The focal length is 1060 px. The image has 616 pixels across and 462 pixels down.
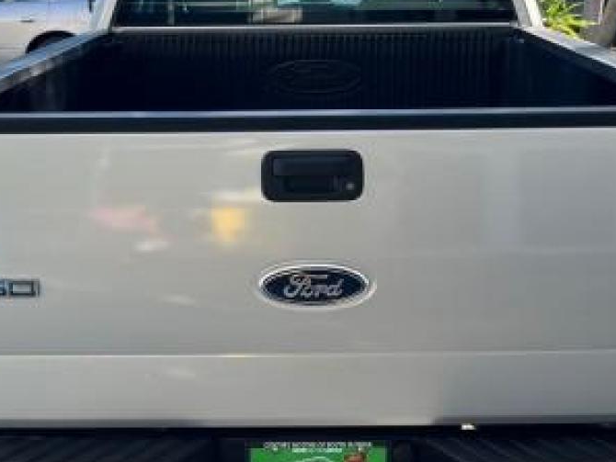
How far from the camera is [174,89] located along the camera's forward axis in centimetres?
420

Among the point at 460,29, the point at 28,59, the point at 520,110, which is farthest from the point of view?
the point at 460,29

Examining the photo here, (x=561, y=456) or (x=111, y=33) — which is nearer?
(x=561, y=456)

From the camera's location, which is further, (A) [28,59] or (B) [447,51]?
(B) [447,51]

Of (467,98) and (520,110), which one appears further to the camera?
(467,98)

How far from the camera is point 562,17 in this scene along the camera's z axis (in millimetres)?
11023

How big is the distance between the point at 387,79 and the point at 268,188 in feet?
6.78

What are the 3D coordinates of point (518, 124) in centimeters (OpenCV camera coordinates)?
(44, -23, 223)

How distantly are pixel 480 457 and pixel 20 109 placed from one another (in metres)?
1.77

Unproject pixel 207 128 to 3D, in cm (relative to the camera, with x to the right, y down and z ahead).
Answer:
(-21, -22, 222)

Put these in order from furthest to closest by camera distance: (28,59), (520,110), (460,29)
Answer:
(460,29) > (28,59) > (520,110)

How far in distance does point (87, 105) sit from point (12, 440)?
1.73 m

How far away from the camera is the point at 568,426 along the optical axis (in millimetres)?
2484

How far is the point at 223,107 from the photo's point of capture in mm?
4221

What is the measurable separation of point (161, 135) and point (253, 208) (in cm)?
25

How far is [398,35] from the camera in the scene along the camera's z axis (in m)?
4.21

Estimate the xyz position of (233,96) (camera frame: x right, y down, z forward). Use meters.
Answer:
(-0.30, -0.54, 4.21)

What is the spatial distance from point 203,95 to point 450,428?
2.14m

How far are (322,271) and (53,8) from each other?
30.2ft

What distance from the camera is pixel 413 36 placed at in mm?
4191

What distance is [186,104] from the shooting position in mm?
4220

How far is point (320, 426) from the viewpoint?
2.48 metres

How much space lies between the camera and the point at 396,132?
2.23 metres
